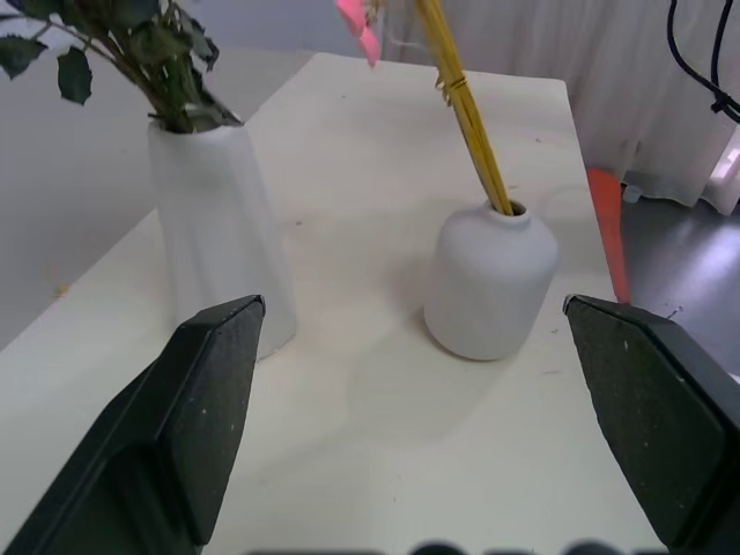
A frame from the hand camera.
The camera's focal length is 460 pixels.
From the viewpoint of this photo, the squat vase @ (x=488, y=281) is 239 mm away.
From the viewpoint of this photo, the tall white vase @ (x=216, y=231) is 222 mm away.
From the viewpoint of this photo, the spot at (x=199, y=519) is 67 mm away.
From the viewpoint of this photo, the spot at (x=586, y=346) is 94 mm away.
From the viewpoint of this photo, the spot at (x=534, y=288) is 240 mm away.
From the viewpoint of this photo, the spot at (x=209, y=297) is 238 mm away.
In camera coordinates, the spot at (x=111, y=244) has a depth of 358 mm.
